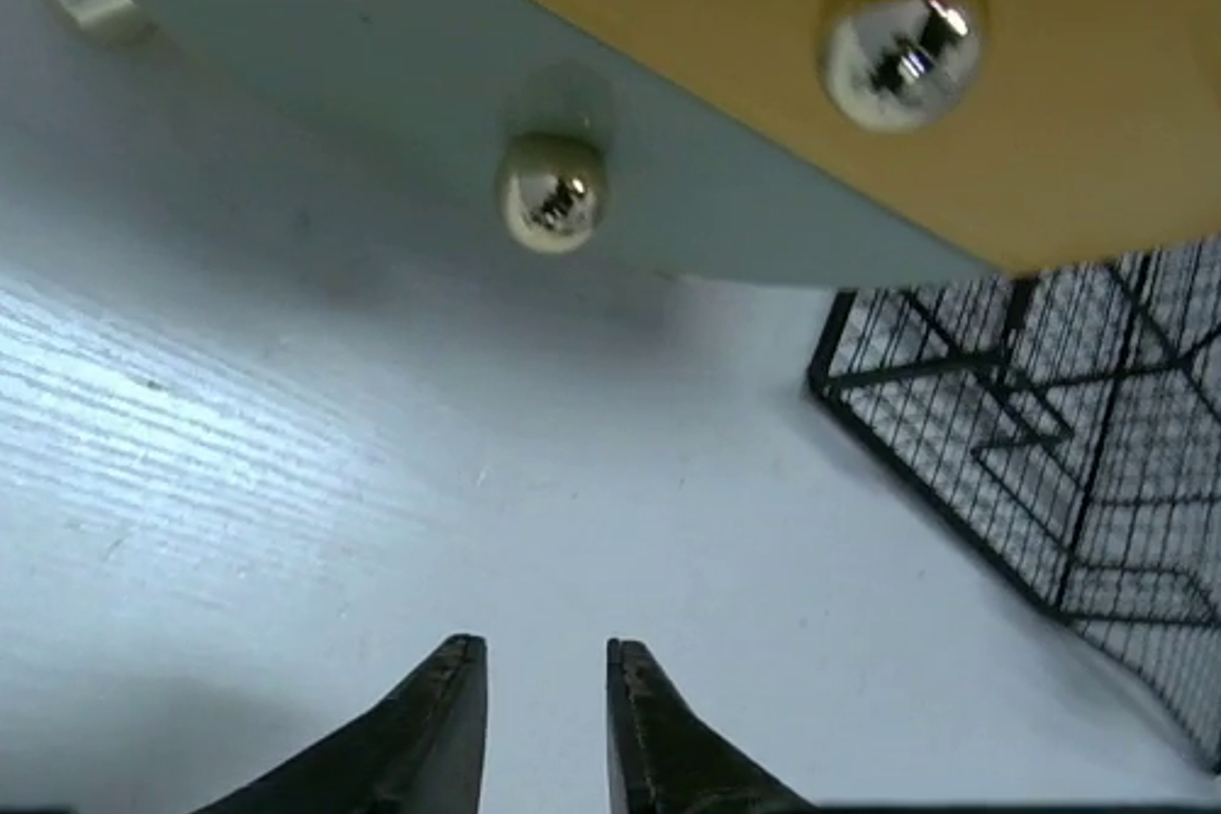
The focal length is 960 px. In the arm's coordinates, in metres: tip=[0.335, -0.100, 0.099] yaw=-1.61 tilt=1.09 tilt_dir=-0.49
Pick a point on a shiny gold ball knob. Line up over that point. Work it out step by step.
Shiny gold ball knob: at (552, 176)
Going straight down, the gripper lands at: (304, 636)
Gap right in the image ≈ 0.018 m
Gap up in the image ≈ 0.090 m
Image right, in the arm's axes = (cos(yaw), sin(yaw)) = (cos(-1.61), sin(-1.61)) = (-0.039, -0.999)
Image up, in the arm's axes = (-sin(yaw), cos(yaw)) = (0.999, -0.039)
Move = gap right × image right + gap up × image up = 0.018 × (-0.039, -0.999) + 0.090 × (0.999, -0.039) = (0.089, -0.021) m
New position = tip + move = (0.335, -0.100) + (0.089, -0.021) = (0.424, -0.121) m
Distance to move = √(0.089² + (-0.021)²) = 0.091 m
Lined up already (within 0.02 m)? 0.091 ≥ 0.02, so no
